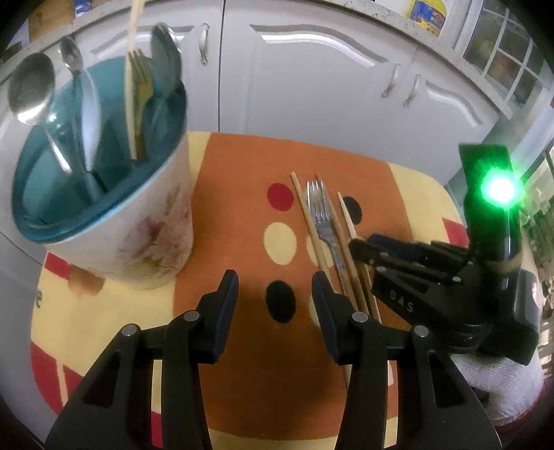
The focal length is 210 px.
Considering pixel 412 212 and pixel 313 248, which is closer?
pixel 313 248

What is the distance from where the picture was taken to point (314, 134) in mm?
556

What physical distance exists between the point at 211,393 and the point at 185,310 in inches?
2.76

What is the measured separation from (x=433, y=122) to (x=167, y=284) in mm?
735

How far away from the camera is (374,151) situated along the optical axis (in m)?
0.58

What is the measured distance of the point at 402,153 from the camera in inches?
22.78

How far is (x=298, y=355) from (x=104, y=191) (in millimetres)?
177

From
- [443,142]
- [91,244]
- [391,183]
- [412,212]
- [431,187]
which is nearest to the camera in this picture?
[91,244]

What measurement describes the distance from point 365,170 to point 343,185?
0.06 m

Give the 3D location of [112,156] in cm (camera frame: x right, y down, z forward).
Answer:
(-11.2, -4.8, 11.0)

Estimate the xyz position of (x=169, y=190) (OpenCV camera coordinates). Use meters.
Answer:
(-0.048, -0.017, 0.089)

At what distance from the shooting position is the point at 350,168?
0.26 m

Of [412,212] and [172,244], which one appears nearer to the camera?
[172,244]

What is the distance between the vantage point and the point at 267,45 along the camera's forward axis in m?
0.34

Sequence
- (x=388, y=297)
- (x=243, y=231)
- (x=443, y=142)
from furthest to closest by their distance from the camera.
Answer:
(x=443, y=142), (x=243, y=231), (x=388, y=297)

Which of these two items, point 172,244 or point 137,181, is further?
point 172,244

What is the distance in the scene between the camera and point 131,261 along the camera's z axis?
93 mm

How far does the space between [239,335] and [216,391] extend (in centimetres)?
5.1

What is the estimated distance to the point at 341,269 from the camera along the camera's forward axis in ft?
0.60

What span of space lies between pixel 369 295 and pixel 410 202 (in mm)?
164

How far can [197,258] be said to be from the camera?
0.569ft

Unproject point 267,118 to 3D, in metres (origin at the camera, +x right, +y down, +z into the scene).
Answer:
(-0.017, -0.290, 0.521)

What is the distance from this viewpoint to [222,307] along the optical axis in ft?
0.29
